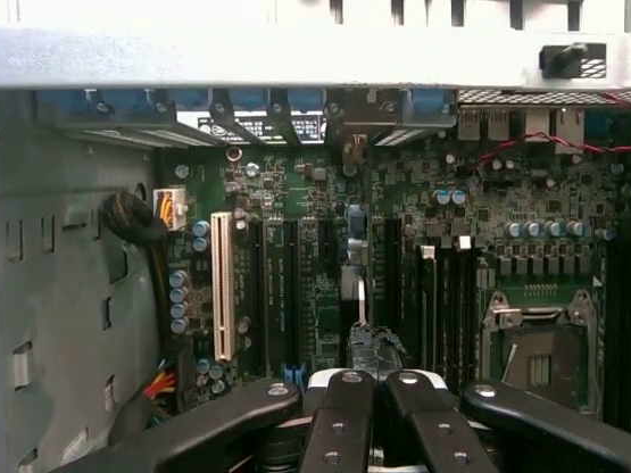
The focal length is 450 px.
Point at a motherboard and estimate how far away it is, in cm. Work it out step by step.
Position in the image: (468, 239)
Endpoints: (169, 250), (606, 266)
Span in pixels = √((606 − 169)² + (266 − 250)²) = 437 px
Physical span ≈ 27.5 cm
Depth = focal length × physical span ÷ span in pixels = 450 × 27.5 ÷ 437 = 28.3 cm
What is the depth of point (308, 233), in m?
0.273
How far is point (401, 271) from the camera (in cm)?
27.7
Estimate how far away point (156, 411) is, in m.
0.230
